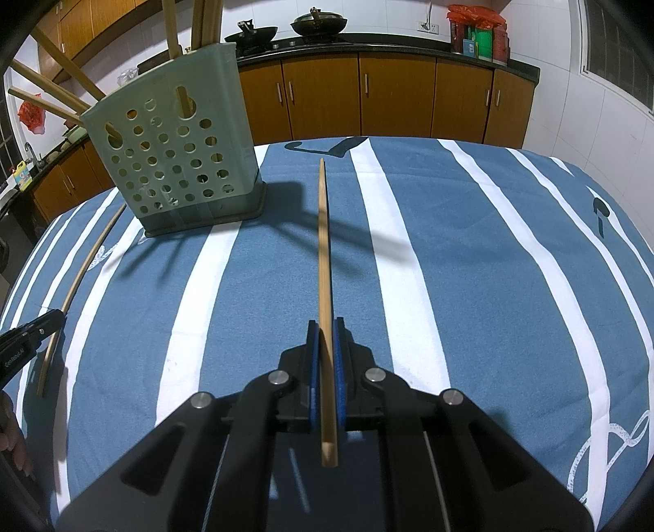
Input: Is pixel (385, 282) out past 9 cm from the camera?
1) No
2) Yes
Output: 2
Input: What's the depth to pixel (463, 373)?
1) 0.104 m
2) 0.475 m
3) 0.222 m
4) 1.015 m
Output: 1
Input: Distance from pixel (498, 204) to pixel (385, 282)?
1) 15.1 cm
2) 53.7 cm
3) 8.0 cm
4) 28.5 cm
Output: 1
